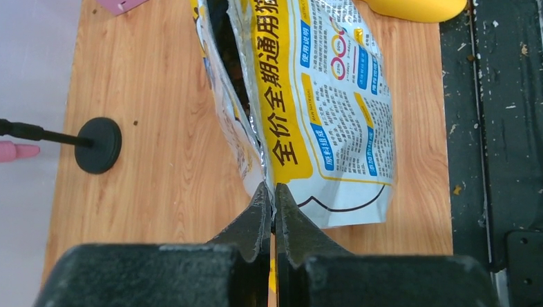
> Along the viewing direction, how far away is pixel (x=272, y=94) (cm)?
17.0
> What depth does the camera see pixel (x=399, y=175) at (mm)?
366
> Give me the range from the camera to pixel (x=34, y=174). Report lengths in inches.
22.8
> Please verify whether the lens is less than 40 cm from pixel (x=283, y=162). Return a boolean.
true
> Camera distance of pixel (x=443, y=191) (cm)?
34.5
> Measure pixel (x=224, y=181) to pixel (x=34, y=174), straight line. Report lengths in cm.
40.4
